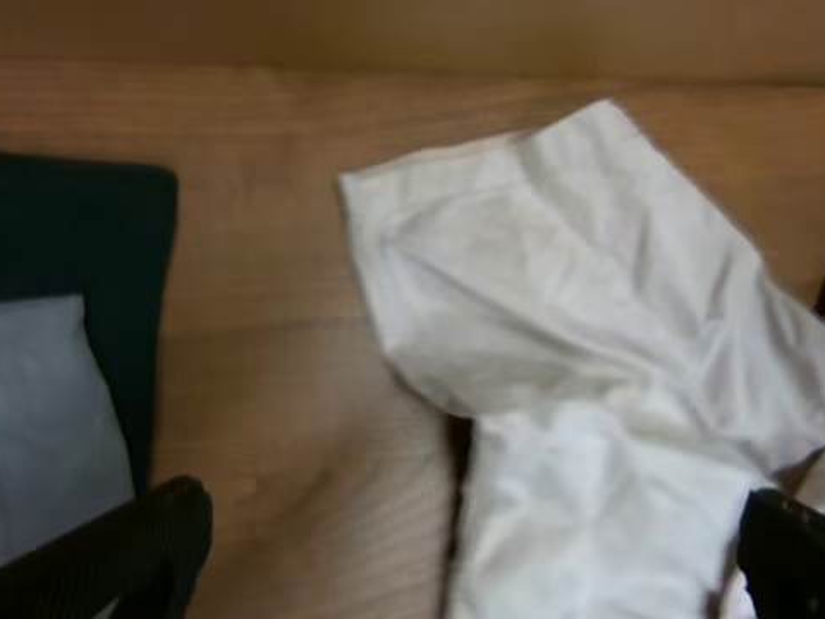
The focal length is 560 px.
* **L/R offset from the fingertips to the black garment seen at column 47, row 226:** Left: 22.8 centimeters
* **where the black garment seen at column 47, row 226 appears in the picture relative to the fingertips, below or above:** Above
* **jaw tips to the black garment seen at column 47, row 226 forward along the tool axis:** 21.0 centimeters
